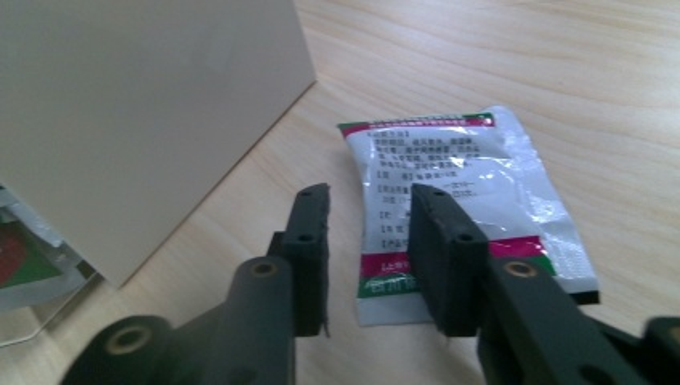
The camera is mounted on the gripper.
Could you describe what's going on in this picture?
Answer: A dark two-fingered gripper reaches over a light wood-grain surface toward a shiny packet printed with dark text and bands of green and magenta. To the left is a plain pale panel or box, with part of another green and red item showing at the edge.
Depth-wise, which is further back, the spot at x=353, y=20 or the point at x=472, y=196? Reply in plain English.
Answer: Seen from the camera, of the spot at x=353, y=20 and the point at x=472, y=196 the further one is the spot at x=353, y=20.
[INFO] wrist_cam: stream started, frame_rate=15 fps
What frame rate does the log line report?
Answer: The log line reports a frame rate of 15 fps.
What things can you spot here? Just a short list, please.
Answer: Gripper fingers, a printed packet, a pale panel, a wood-grain surface
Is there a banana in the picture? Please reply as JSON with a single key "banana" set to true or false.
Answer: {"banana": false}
